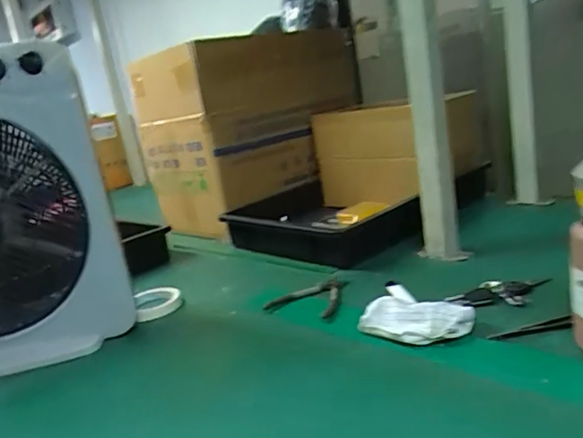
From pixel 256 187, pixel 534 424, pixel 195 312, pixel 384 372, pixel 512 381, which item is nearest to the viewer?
pixel 534 424

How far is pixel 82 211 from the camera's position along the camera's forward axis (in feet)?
2.229

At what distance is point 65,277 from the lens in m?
0.719

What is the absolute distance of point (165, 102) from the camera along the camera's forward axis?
109.5 cm

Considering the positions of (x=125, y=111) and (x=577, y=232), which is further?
(x=125, y=111)

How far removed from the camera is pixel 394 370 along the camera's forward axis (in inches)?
21.62

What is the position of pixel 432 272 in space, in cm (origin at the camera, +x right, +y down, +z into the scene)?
(23.3, 8.8, 82.8)

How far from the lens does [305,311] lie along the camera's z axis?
0.723 m

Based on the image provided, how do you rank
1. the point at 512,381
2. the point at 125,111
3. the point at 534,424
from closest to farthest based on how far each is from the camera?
the point at 534,424 → the point at 512,381 → the point at 125,111

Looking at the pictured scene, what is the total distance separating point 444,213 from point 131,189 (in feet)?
5.364

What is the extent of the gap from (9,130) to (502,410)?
2.103 ft

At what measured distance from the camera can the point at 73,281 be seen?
716mm

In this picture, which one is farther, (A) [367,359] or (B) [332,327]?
(B) [332,327]

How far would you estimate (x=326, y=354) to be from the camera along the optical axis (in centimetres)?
60.8

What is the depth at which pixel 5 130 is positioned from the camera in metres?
0.633

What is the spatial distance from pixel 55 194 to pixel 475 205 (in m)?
0.829

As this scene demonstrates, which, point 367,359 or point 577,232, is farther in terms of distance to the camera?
point 367,359

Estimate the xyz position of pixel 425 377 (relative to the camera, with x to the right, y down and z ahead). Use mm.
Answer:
(140, 165, 524)

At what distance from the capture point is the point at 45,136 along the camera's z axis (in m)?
0.641

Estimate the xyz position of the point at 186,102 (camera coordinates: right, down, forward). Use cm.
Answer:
(-21.8, -24.0, 104.1)

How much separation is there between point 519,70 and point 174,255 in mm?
836

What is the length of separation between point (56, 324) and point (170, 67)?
55.1 cm

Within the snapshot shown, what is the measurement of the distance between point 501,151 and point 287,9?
23.47 inches
